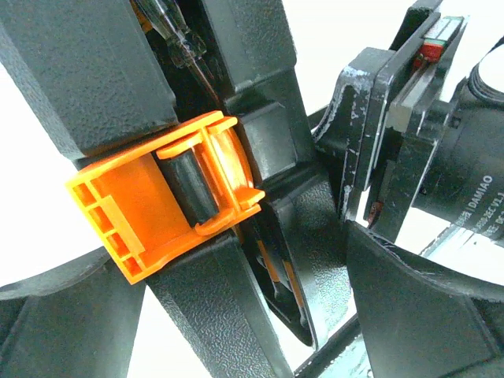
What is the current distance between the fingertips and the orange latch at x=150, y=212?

My estimate: 2.8 inches.

